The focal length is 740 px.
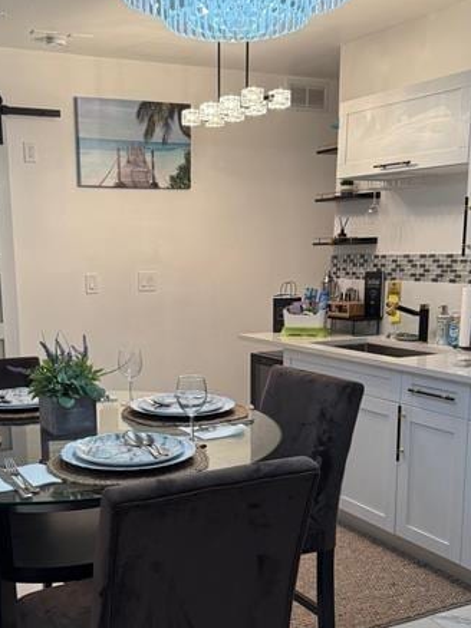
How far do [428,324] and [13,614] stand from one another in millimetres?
2636

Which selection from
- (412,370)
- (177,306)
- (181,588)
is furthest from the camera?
(177,306)

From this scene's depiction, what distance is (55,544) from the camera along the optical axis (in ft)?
6.32

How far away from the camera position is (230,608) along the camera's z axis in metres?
1.42

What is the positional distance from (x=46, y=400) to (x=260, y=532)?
33.9 inches

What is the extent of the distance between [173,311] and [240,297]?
0.52 m

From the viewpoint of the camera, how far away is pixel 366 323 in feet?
13.7

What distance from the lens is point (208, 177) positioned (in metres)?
5.02

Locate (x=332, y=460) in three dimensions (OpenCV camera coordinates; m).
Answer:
(0.29, 0.45, 2.23)

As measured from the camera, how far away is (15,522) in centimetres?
196

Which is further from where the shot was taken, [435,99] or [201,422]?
[435,99]

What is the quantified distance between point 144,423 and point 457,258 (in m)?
2.22

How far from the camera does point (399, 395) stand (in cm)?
323

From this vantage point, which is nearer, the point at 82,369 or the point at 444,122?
the point at 82,369

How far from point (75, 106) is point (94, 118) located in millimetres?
128

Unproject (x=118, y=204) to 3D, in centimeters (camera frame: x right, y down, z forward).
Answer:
(-74, -68, 472)

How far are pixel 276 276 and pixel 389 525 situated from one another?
241 cm

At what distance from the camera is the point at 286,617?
152cm

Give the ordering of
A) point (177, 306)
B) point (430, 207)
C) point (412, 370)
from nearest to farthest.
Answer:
1. point (412, 370)
2. point (430, 207)
3. point (177, 306)

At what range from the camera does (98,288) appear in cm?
468

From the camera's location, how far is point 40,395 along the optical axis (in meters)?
2.02

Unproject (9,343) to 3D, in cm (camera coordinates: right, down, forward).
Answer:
(-137, 18, 441)

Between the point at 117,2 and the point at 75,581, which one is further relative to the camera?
the point at 117,2
